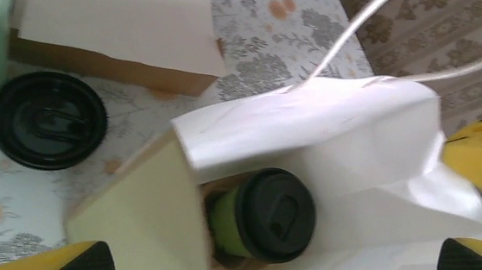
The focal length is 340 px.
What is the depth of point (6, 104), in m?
0.282
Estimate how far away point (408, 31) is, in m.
0.725
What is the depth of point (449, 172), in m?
0.238
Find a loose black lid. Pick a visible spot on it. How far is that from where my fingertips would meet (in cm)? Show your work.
Where the fingertips would meet: at (275, 255), depth ≈ 9.4 cm
Loose black lid: at (46, 119), depth ≈ 30.9 cm
Ahead = object depth - fingertip depth = 30.9 - 9.4 = 21.5 cm
Right of the fingertips ≈ -20.8 cm
Down from the fingertips ≈ -4.6 cm
Total distance = √(ahead² + right² + down²) = √(21.5² + (-20.8)² + (-4.6)²) = 30.3 cm
